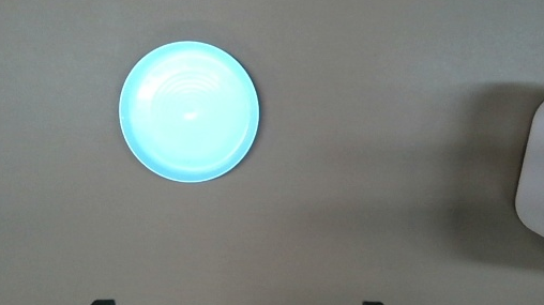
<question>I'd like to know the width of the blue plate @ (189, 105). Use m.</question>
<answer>0.185 meters</answer>
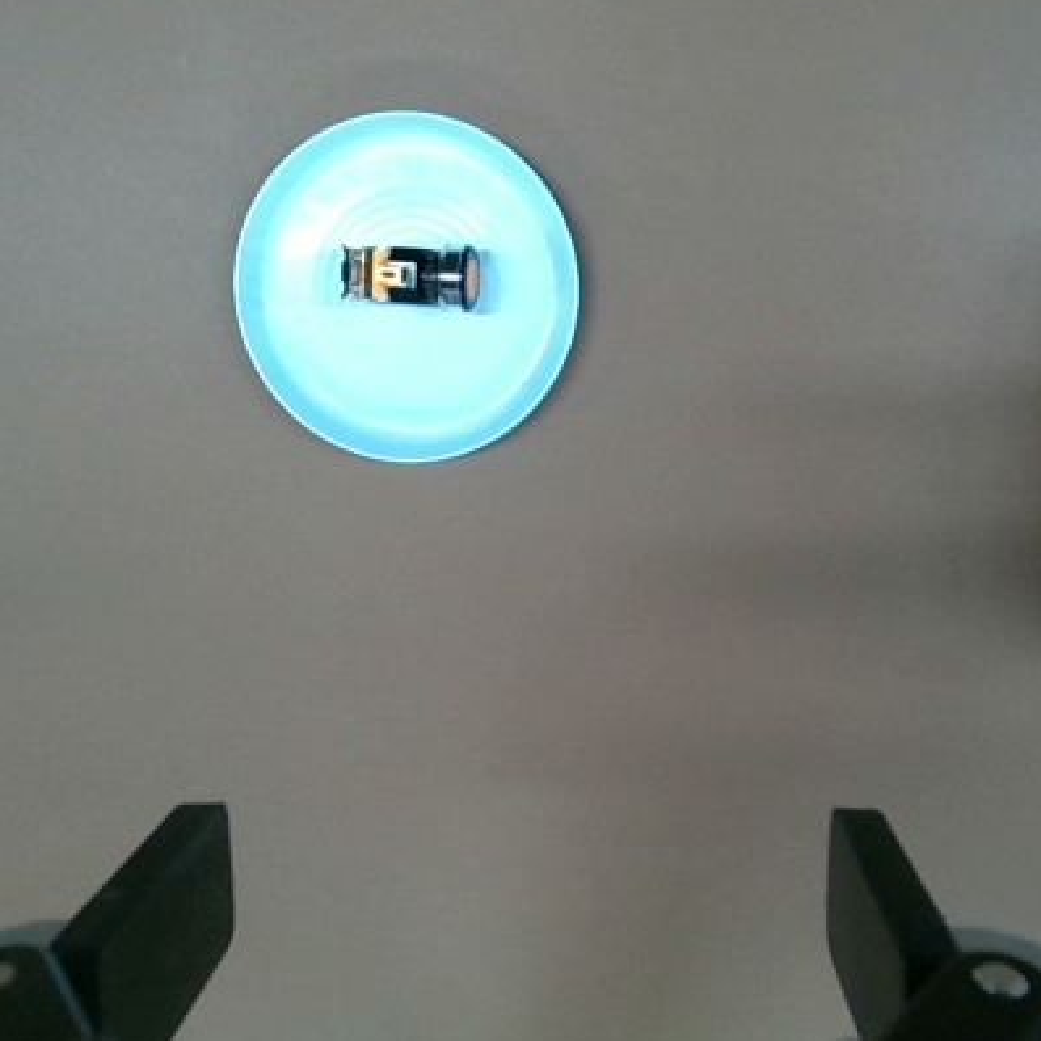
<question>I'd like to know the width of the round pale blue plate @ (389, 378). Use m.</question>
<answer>0.184 meters</answer>
